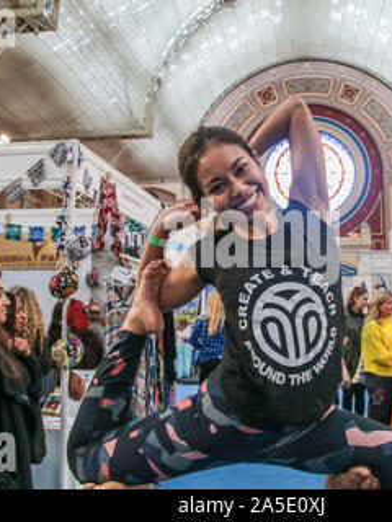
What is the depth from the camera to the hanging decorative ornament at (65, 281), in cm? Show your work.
Opposite edges: (64, 267), (64, 298)
Physical size parallel to the image plane ≈ 17.1 cm
Apparent size = 298 − 267 = 31 px
Focal length ≈ 470 px
Depth = focal length × physical size ÷ apparent size = 470 × 17.1 ÷ 31 = 259.3 cm
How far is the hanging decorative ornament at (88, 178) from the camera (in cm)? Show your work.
Opposite edges: (87, 167), (87, 193)
Physical size parallel to the image plane ≈ 15.6 cm
Apparent size = 193 − 167 = 26 px
Depth = focal length × physical size ÷ apparent size = 470 × 15.6 ÷ 26 = 282.0 cm
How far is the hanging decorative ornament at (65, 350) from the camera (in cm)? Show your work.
Opposite edges: (69, 331), (68, 368)
Physical size parallel to the image plane ≈ 20.0 cm
Apparent size = √((69 − 68)² + (368 − 331)²) = 37 px
Depth = focal length × physical size ÷ apparent size = 470 × 20.0 ÷ 37 = 254.1 cm
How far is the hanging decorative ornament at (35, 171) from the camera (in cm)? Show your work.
Opposite edges: (36, 161), (36, 186)
Physical size parallel to the image plane ≈ 14.6 cm
Apparent size = 186 − 161 = 25 px
Depth = focal length × physical size ÷ apparent size = 470 × 14.6 ÷ 25 = 274.5 cm
